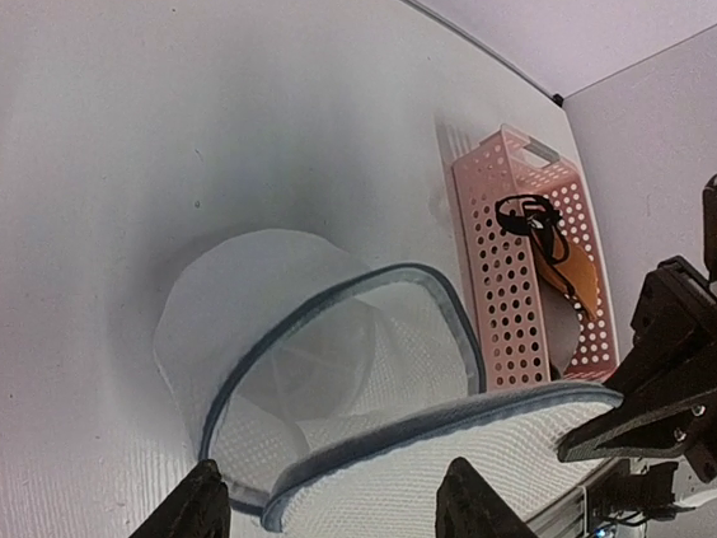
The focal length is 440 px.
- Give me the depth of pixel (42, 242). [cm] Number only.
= 21.6
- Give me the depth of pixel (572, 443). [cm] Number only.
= 14.8
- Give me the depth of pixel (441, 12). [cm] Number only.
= 62.8
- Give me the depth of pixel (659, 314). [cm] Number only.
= 16.1
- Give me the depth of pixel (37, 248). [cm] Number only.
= 21.3
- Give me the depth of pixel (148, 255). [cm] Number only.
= 25.9
